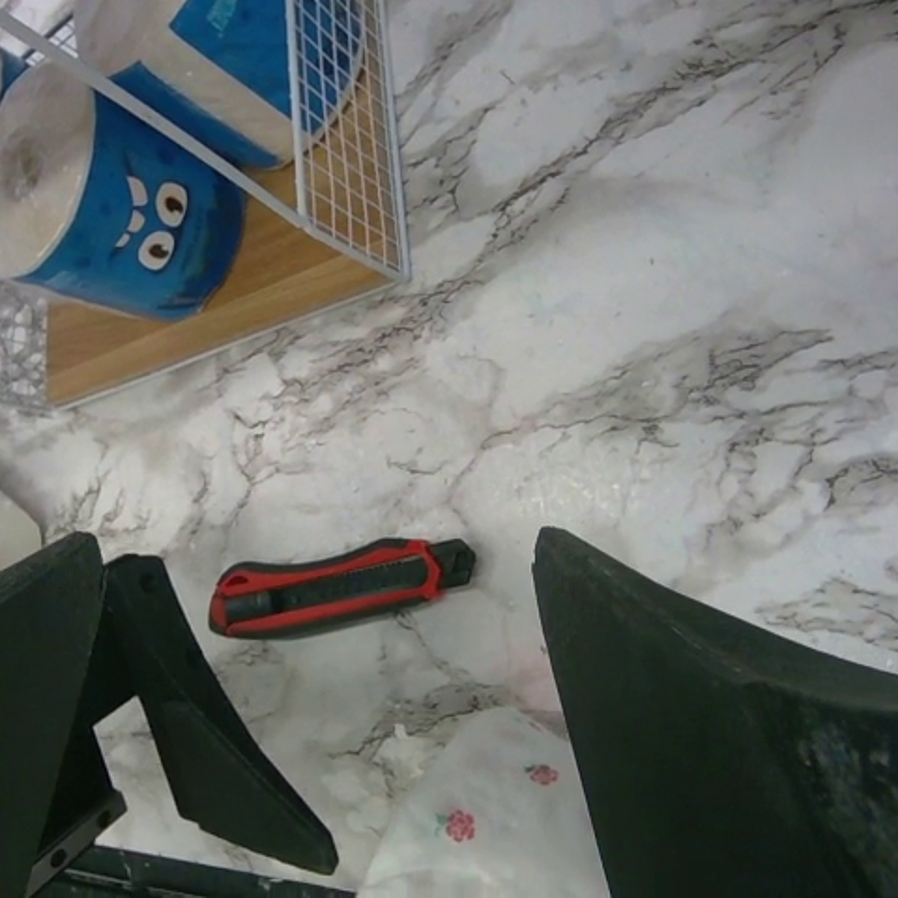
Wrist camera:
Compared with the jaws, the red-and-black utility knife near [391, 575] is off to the right.
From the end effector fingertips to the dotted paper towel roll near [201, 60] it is 26.5 cm.
